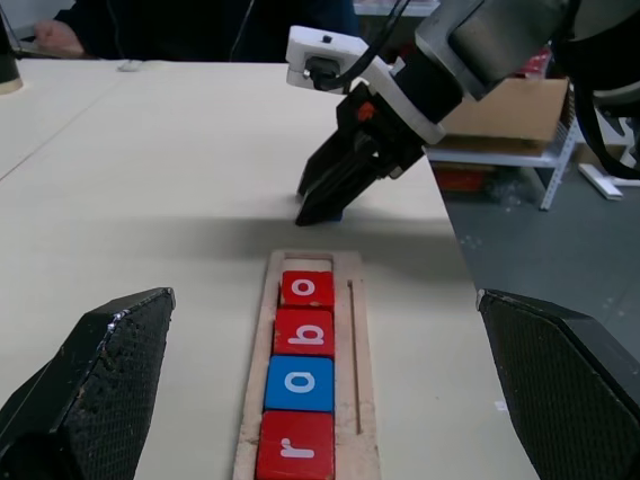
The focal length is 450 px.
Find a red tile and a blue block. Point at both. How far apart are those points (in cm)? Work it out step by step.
Red tile: at (294, 459), depth ≈ 18.1 cm
Blue block: at (300, 382), depth ≈ 21.1 cm
Difference across the image ≈ 2.4 cm
Depth difference = 21.1 − 18.1 = 3.0 cm
Straight-line distance = √(difference across the image² + depth difference²) = √(2.4² + 3.0²) = 3.8 cm
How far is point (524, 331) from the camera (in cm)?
8.4
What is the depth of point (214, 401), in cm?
21.3
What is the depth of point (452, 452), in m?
0.19
